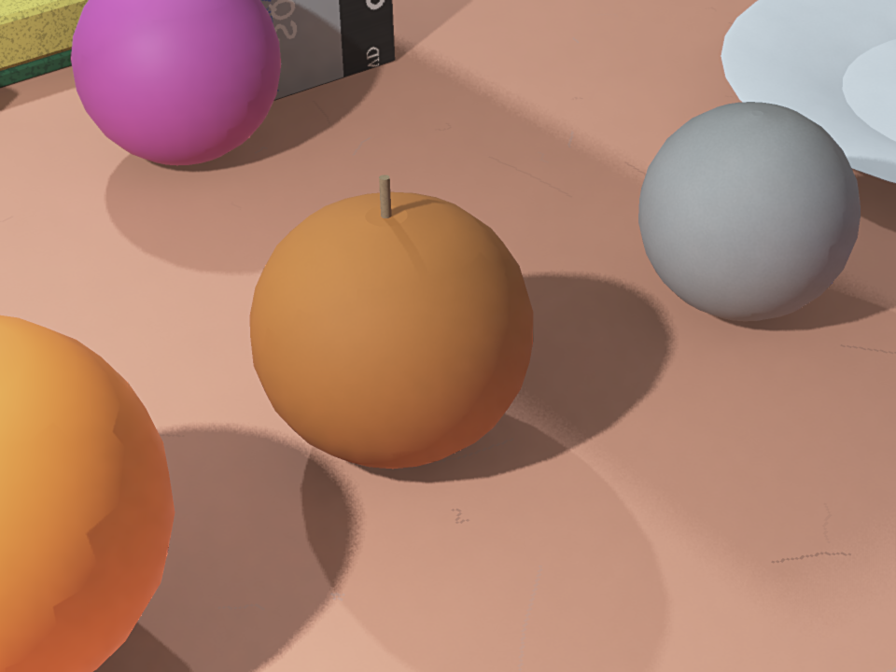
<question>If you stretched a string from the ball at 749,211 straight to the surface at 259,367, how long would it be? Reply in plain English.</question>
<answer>It comes to 0.131 m.</answer>
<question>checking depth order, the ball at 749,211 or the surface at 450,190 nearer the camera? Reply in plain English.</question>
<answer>Closer: the ball at 749,211</answer>
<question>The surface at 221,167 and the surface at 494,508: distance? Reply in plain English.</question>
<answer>About 0.195 m apart.</answer>
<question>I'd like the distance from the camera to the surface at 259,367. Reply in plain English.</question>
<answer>The camera is 0.385 m from the surface at 259,367.</answer>
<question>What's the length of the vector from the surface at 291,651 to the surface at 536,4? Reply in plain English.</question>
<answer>My estimate is 0.359 m.</answer>
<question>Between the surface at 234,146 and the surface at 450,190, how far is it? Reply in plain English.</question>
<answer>Best guess: 0.071 m.</answer>
